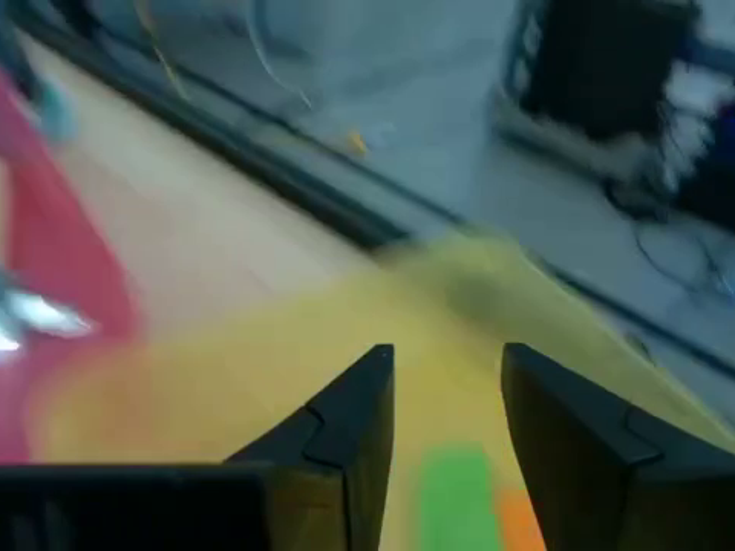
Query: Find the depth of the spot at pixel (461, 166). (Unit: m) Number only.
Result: 2.06
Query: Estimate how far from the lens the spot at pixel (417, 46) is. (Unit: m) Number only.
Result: 2.90
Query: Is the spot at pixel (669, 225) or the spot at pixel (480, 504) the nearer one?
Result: spot at pixel (480, 504)
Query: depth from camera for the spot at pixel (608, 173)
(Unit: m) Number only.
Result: 1.94
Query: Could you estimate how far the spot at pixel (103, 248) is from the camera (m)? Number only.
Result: 0.29
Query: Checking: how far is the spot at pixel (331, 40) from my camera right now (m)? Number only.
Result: 2.89
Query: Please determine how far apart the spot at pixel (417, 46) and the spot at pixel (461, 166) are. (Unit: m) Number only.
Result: 1.24
